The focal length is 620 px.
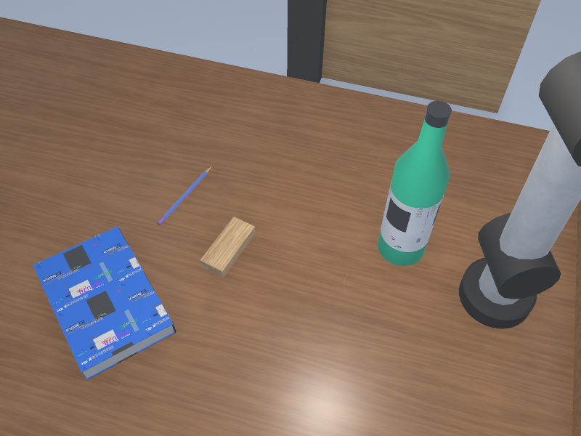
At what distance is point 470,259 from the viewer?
986mm

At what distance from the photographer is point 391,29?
198.4cm

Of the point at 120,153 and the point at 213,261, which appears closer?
the point at 213,261

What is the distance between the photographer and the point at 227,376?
86.7 cm

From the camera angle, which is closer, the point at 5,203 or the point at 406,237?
the point at 406,237

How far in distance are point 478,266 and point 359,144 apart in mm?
326

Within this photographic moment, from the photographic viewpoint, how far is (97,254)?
95.0 centimetres

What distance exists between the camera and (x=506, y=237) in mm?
804

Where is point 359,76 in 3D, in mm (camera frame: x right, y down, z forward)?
(241, -496, 2172)

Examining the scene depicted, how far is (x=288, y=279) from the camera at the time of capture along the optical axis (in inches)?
37.84

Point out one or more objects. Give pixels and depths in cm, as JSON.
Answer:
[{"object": "block", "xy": [227, 247], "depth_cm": 96.8}, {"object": "bottle", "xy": [416, 191], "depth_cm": 83.0}, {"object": "book", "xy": [103, 301], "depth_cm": 90.2}, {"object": "pencil", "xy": [182, 198], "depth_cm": 104.4}]

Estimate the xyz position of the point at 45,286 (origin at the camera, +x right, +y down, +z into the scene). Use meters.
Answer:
(-0.363, 0.102, 0.916)

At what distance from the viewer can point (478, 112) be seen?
83.90 inches

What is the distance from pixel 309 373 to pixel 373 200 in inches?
12.95

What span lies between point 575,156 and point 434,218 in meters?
0.300

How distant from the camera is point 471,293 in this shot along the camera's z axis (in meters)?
0.909

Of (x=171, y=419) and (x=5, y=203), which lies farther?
(x=5, y=203)

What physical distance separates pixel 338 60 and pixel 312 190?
1.193 meters
